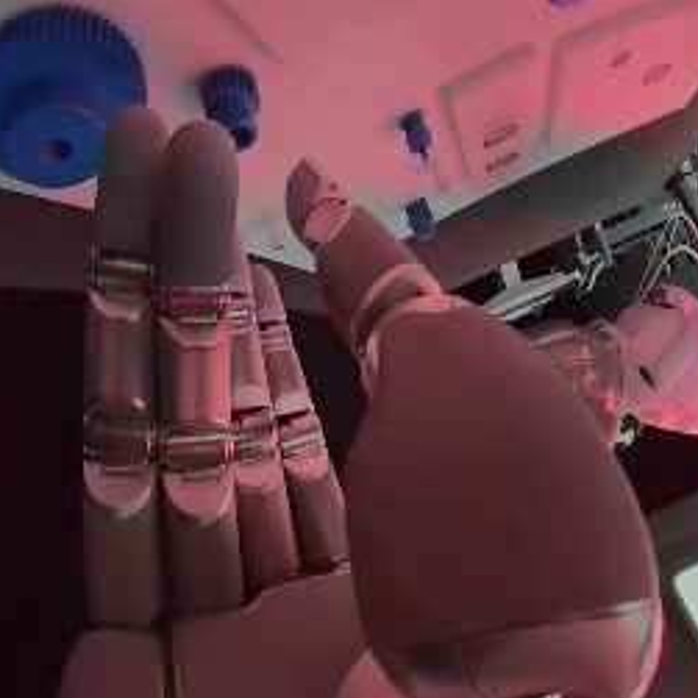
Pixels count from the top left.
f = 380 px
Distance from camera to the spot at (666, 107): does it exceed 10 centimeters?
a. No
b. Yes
b
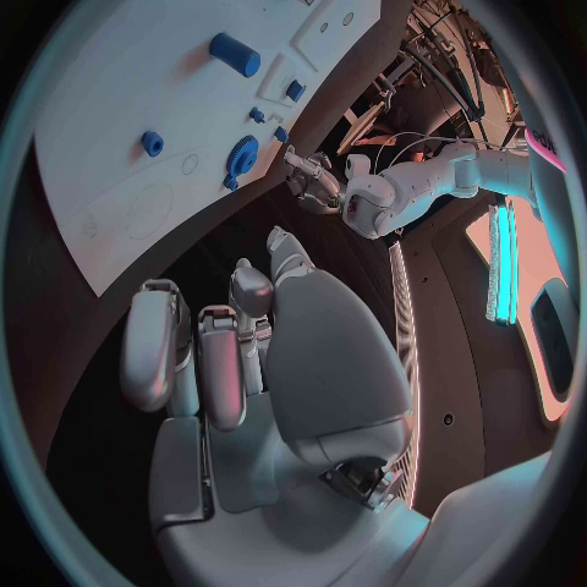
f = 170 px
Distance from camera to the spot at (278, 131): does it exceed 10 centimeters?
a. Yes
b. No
a
